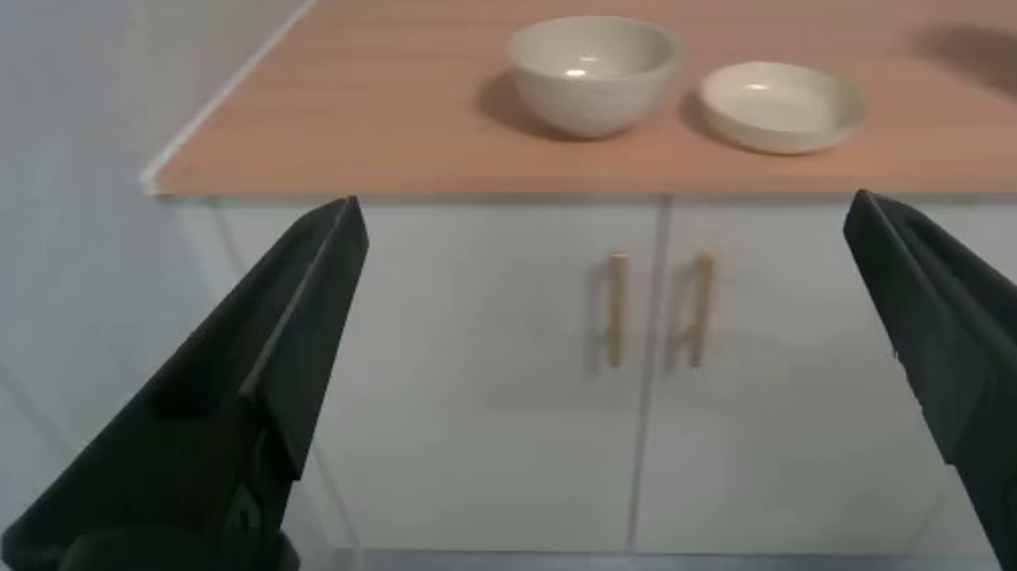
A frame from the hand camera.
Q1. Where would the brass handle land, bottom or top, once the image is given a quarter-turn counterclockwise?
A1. top

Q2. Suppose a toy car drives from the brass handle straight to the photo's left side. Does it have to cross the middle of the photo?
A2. yes

